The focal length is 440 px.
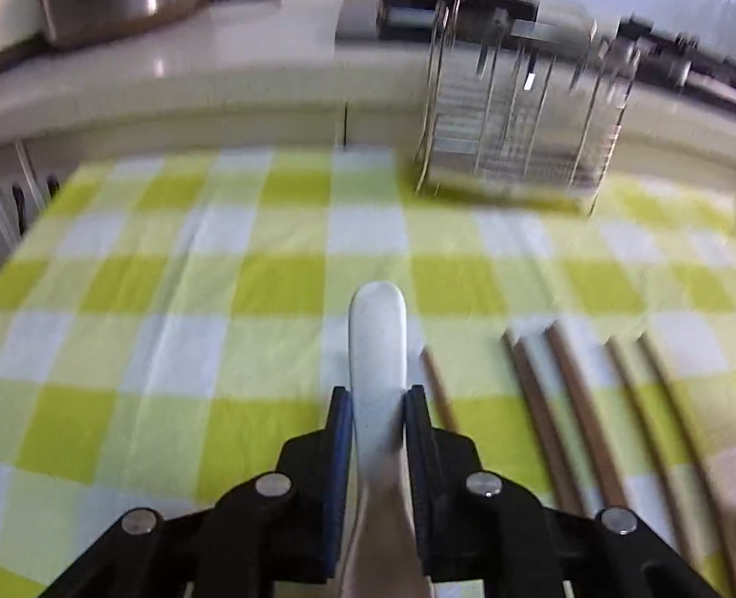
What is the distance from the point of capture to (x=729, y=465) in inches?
7.25

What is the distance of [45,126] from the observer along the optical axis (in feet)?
1.12

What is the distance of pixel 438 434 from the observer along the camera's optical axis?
101mm

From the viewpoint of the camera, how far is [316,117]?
38.7 cm

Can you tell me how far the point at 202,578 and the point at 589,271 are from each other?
12.58 inches

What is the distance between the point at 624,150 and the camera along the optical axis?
401mm

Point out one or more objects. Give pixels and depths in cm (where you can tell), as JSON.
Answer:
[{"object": "wire rack", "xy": [518, 107]}, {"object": "white soup spoon", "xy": [379, 465], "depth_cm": 12.2}]

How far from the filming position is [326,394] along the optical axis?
223mm

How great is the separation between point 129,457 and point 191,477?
0.04 metres

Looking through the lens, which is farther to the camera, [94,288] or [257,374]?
[94,288]

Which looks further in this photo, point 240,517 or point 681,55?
point 681,55

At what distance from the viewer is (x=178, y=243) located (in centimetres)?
30.5

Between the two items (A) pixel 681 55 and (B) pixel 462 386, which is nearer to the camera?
(B) pixel 462 386

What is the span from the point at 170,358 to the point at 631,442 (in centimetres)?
26.1

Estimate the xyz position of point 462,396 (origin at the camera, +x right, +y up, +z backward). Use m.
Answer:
(0.049, -0.051, -0.224)

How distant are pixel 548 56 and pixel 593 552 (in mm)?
296

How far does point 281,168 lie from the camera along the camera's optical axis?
383 millimetres

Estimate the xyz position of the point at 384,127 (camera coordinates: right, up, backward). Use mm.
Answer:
(16, 163, -400)
